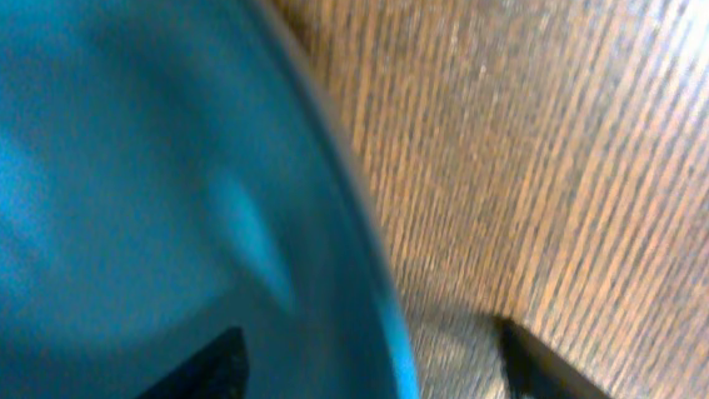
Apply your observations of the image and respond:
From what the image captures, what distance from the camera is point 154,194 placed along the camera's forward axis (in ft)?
0.32

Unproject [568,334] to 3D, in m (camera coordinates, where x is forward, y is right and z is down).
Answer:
(0.093, 0.050, 0.032)

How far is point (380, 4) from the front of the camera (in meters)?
0.08

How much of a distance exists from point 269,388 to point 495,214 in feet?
0.25

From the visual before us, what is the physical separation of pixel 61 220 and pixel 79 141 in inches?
0.97

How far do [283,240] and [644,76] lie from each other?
80 mm

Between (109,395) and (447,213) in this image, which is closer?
(447,213)

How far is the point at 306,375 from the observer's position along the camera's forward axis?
10.7 cm

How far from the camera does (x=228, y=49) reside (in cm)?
8.3

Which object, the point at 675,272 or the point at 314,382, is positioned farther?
the point at 314,382

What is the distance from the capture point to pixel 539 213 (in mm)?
85

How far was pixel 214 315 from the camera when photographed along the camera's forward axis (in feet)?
0.35

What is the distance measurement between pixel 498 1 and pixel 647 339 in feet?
0.26

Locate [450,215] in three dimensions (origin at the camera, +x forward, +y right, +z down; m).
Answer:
(0.090, 0.021, 0.004)

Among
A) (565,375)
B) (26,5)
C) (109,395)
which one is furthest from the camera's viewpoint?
(109,395)

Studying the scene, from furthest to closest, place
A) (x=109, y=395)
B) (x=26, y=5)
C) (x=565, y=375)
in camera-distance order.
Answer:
(x=109, y=395) > (x=26, y=5) > (x=565, y=375)

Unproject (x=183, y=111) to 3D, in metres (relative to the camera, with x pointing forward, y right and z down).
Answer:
(0.089, -0.037, -0.019)

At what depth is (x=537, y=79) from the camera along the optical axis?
0.251 ft

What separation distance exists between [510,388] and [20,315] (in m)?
0.14

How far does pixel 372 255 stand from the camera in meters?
0.09

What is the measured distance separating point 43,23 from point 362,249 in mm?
86

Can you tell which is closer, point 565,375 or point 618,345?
point 565,375

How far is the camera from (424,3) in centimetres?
7.7
